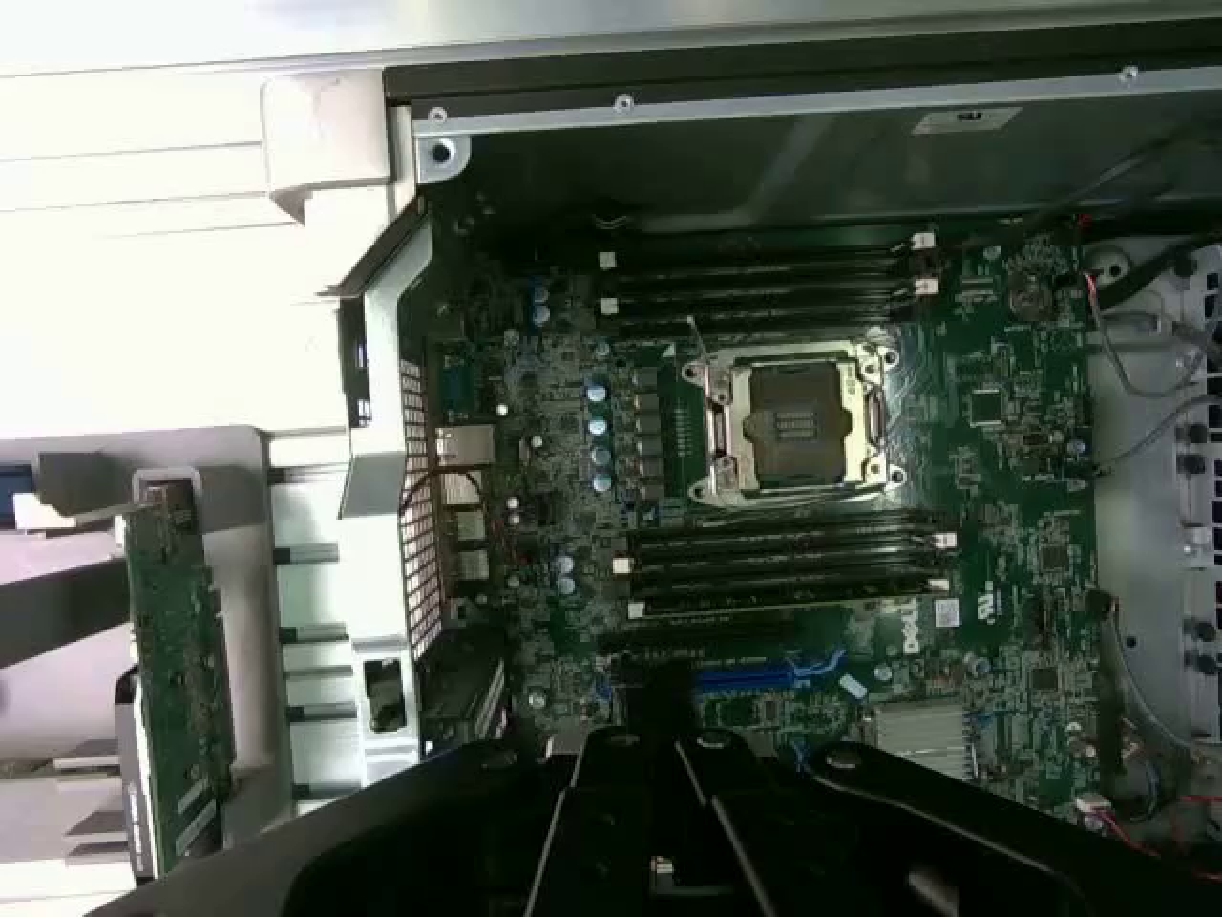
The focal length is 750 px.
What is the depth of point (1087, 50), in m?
0.202
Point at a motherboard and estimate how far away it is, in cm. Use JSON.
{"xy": [783, 467], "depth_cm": 35.0}
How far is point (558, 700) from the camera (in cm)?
35.6
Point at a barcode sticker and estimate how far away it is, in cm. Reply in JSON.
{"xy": [944, 606], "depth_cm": 35.7}
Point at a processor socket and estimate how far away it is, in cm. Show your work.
Position in the image: (795, 411)
Endpoints: (705, 430), (884, 418)
Size in the image = √((884 - 705)² + (430 - 418)²) = 179 px
Physical size ≈ 8.4 cm
Distance = focal length · physical size / size in the image = 750 · 8.4 / 179 = 35.2 cm
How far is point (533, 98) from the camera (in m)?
0.199
